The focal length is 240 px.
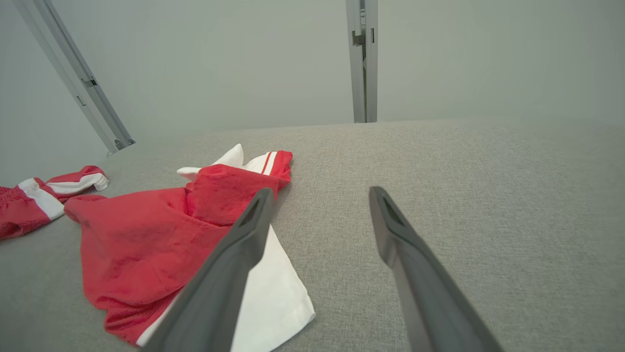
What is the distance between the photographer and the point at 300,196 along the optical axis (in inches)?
12.07

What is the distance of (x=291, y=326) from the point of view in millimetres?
191

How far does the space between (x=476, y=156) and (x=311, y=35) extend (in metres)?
0.55

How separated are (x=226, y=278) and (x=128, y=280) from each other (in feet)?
0.74

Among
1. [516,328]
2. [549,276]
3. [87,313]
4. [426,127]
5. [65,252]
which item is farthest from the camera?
[426,127]

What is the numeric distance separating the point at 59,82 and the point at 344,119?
0.95 metres

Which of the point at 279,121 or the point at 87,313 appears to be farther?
the point at 279,121

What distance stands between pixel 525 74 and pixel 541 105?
0.349ft

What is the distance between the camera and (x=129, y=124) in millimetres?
1004

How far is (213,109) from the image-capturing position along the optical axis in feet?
2.87

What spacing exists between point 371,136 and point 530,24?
1.689 feet

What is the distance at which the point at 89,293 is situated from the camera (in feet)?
0.72

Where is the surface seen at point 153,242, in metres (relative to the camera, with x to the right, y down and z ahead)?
(-0.151, 0.063, 0.225)

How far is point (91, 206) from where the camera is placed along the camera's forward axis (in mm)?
266

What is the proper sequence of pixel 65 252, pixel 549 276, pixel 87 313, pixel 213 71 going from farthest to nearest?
pixel 213 71 > pixel 65 252 > pixel 87 313 > pixel 549 276

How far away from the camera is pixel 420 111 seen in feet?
2.37

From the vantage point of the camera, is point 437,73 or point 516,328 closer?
point 516,328

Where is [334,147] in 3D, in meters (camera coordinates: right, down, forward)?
(0.037, -0.046, 0.401)

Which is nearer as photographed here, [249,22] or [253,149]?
[253,149]

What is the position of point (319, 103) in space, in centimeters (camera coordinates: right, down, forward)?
(2.3, -23.1, 78.1)

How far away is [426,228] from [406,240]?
0.601 ft

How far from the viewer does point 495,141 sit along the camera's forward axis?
0.35m

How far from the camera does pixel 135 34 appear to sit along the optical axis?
0.77 meters
